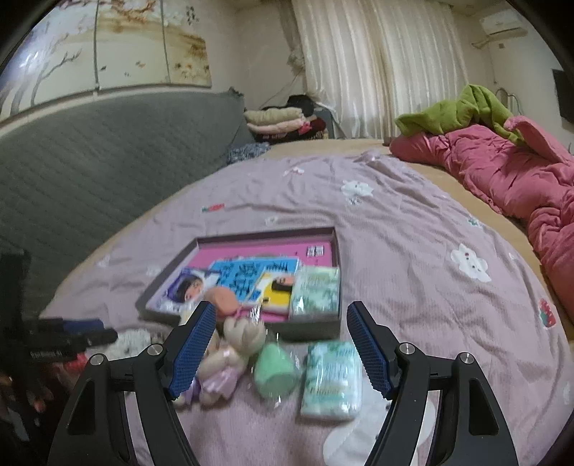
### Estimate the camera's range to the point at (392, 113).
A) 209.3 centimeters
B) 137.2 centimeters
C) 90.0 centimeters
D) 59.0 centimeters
A

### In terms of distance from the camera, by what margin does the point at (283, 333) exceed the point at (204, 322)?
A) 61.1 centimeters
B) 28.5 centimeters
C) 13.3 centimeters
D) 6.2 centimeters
C

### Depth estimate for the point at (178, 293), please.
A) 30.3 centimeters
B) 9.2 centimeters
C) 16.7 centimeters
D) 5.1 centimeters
A

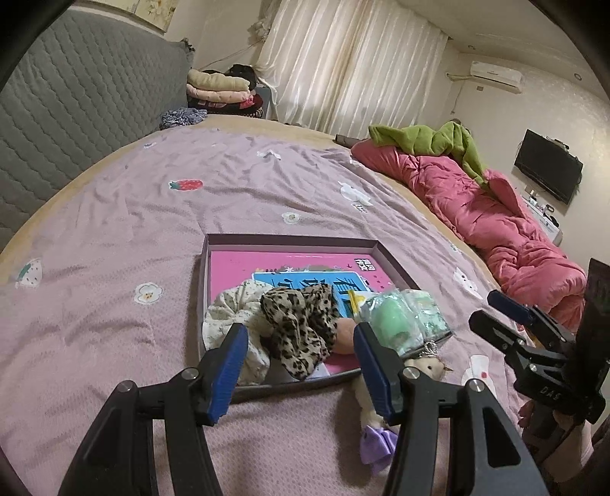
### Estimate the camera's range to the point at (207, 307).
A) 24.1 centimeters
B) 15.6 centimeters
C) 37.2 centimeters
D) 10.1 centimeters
A

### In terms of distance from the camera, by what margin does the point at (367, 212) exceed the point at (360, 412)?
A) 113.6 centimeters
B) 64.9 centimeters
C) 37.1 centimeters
C

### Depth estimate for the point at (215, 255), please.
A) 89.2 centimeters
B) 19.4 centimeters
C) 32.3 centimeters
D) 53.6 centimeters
C

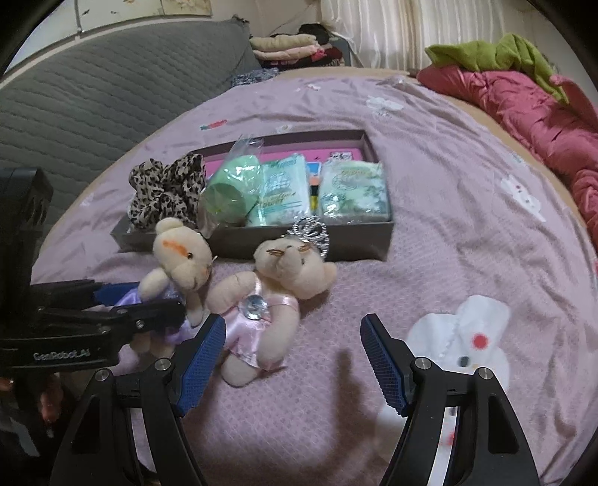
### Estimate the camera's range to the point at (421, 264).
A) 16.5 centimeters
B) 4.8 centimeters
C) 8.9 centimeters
A

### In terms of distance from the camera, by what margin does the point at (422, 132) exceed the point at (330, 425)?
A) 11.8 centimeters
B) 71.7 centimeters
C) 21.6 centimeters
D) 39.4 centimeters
C

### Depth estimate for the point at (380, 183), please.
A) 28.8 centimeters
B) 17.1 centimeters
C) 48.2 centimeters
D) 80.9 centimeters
B

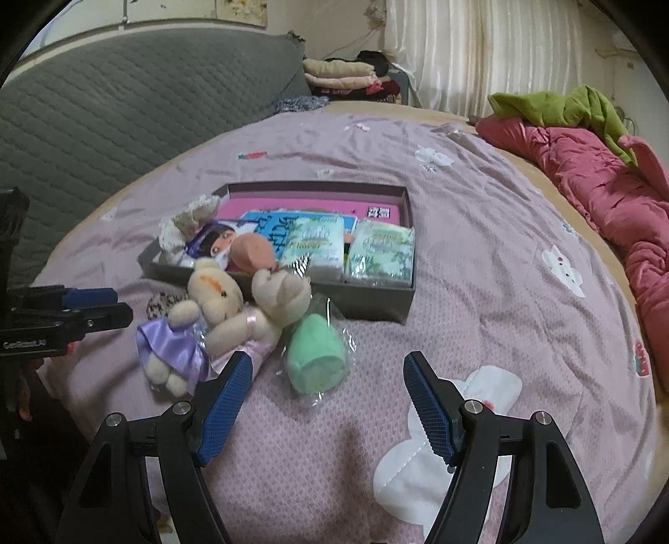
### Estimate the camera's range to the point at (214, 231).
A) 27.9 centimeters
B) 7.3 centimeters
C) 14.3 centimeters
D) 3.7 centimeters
A

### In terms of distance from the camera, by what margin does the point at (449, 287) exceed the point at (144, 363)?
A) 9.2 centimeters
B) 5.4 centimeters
A

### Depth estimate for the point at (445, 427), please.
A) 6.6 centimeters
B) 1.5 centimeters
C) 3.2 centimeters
A

